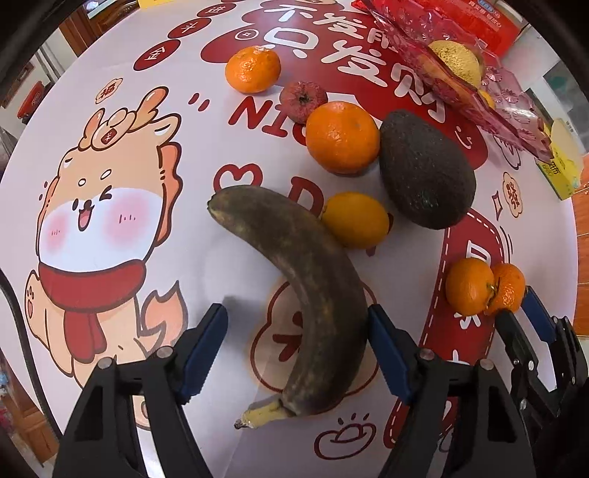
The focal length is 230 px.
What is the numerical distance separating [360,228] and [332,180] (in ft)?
0.146

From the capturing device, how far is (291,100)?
12.0cm

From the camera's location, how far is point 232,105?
0.140 meters

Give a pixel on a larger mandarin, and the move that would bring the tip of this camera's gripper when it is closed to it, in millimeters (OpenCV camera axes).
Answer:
(342,136), offset (26, -94, -24)

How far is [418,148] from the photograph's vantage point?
96 mm

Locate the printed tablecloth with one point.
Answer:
[110, 43]

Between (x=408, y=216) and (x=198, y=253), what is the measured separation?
0.404 ft

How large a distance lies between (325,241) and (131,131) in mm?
176

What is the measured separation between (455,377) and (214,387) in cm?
12.8

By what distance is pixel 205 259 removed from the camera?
0.124 m

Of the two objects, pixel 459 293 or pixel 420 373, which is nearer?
pixel 420 373

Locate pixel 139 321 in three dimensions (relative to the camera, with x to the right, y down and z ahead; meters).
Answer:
(-0.098, 0.046, 0.115)

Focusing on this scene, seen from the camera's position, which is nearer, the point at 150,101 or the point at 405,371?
the point at 405,371

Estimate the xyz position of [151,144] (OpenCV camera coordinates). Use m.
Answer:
(-0.105, -0.078, 0.131)

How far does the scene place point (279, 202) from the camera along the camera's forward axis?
107mm

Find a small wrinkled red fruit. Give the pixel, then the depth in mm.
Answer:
[303,100], 119 mm

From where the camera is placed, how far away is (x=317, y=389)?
0.313 ft

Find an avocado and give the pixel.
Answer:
(426, 169)

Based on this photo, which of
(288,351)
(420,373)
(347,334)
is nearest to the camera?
(420,373)

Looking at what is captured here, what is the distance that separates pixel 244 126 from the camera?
13.8cm

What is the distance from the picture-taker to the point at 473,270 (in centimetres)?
11.1

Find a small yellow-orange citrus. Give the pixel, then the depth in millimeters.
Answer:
(355,219), 108 millimeters
